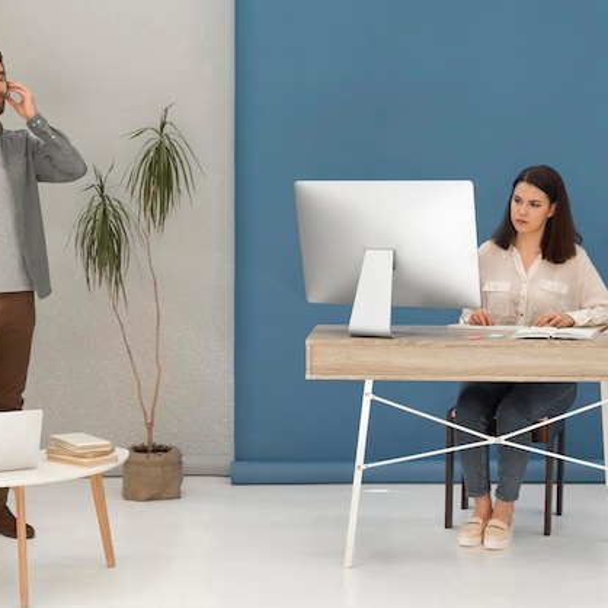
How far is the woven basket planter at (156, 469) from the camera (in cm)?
510.5
